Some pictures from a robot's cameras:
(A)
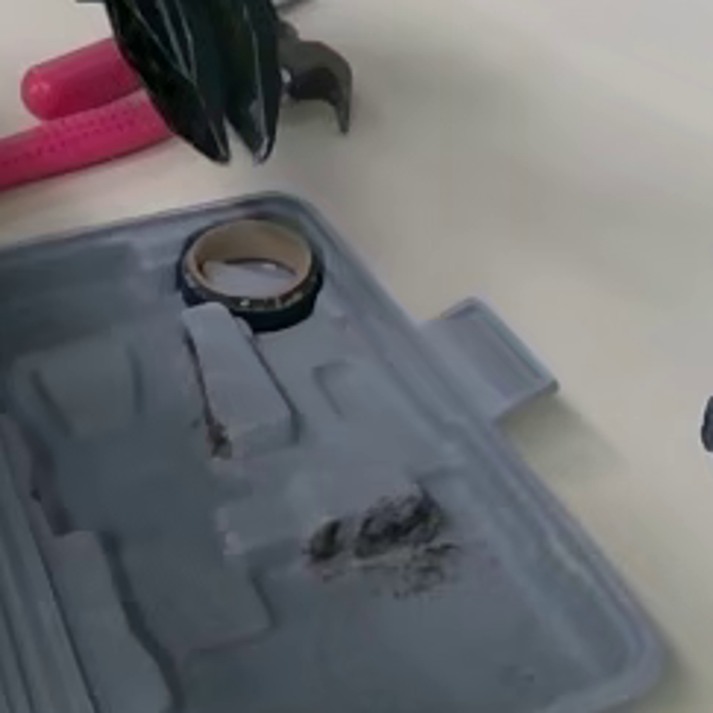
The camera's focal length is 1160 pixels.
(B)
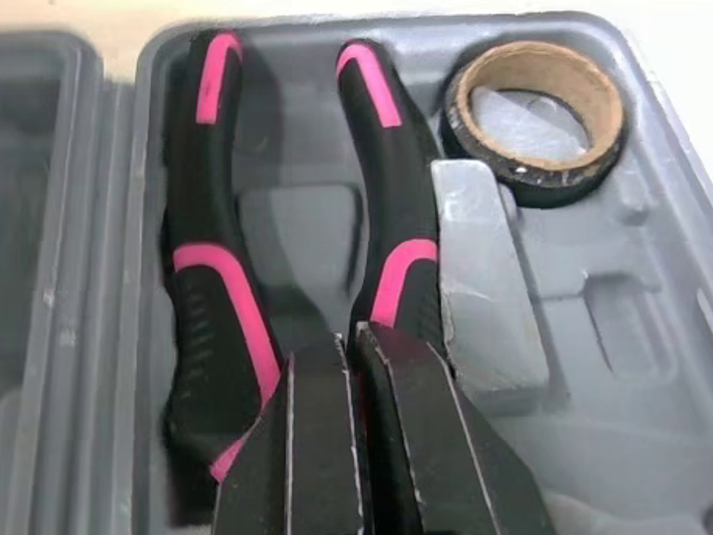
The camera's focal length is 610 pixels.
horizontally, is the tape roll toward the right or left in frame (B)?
Right.

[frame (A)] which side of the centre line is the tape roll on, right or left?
Left.

